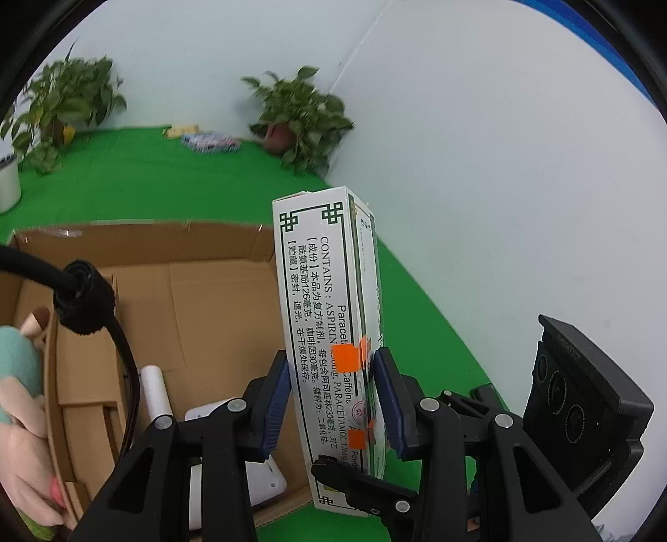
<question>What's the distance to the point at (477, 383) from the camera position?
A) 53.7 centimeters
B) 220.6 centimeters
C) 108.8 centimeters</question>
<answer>A)</answer>
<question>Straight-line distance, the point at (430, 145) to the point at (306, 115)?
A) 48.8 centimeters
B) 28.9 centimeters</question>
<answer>A)</answer>
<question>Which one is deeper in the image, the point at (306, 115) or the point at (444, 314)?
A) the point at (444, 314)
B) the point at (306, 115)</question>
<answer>B)</answer>
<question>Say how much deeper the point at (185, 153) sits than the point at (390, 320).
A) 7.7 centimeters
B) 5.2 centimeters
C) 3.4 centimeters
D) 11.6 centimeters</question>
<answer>D)</answer>
